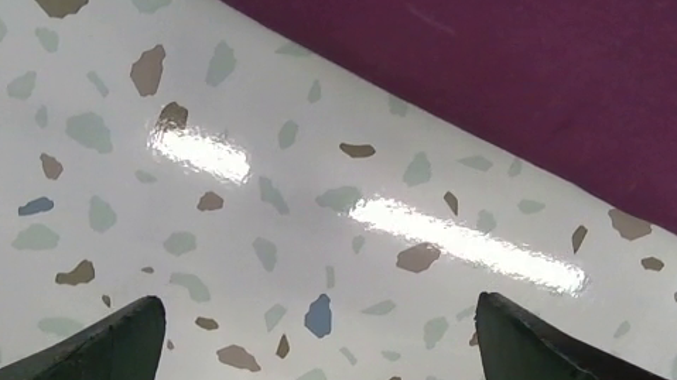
the cloth at pixel column 527, row 24 horizontal side vs hand: right
the cloth at pixel column 527, row 24 distance along gripper axis (inches): 4.2
